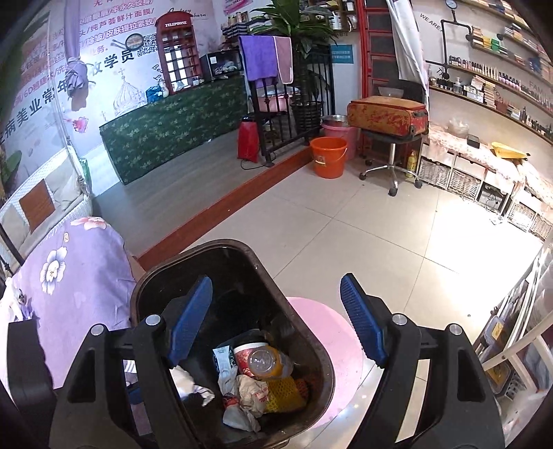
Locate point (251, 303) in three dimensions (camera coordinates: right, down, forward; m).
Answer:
(-0.051, 0.154, 0.392)

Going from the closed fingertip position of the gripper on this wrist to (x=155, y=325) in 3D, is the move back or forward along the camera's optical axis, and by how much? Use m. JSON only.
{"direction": "back", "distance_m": 0.062}

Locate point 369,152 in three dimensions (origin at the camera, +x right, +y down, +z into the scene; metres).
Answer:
(0.821, -0.639, 1.703)

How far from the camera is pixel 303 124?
1.79m

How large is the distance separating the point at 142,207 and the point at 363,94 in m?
2.03

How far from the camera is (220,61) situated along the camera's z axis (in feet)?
6.94

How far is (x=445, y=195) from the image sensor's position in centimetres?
122.9

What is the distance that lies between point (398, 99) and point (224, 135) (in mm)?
2079

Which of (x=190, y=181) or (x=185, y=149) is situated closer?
(x=190, y=181)

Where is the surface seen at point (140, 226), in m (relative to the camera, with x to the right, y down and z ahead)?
(-0.930, 0.011, 1.229)

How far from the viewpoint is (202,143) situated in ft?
7.72

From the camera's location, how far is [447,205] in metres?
1.14

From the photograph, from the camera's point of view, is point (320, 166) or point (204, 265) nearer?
point (204, 265)

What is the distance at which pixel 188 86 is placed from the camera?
2192 millimetres

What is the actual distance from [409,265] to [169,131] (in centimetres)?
249.0

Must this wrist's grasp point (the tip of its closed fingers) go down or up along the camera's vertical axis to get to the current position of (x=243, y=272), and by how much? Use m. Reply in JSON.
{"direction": "down", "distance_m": 0.039}

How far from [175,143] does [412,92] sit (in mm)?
2370

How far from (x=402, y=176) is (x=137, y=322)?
1820 millimetres

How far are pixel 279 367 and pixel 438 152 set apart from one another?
163.6 cm

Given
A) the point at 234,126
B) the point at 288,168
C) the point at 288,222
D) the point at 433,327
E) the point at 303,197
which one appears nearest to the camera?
the point at 433,327

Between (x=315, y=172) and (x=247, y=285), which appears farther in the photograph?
(x=315, y=172)

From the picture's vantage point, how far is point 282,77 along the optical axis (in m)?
1.26

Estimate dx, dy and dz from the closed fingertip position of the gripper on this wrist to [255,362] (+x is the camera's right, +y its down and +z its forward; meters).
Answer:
(-0.037, 0.185, 0.160)

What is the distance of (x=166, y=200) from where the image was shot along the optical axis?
1.43 metres

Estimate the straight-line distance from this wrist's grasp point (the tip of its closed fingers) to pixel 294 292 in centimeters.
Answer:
81.4

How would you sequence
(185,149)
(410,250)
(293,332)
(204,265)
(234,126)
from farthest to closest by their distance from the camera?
1. (234,126)
2. (185,149)
3. (410,250)
4. (204,265)
5. (293,332)

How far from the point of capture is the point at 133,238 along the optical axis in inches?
44.69
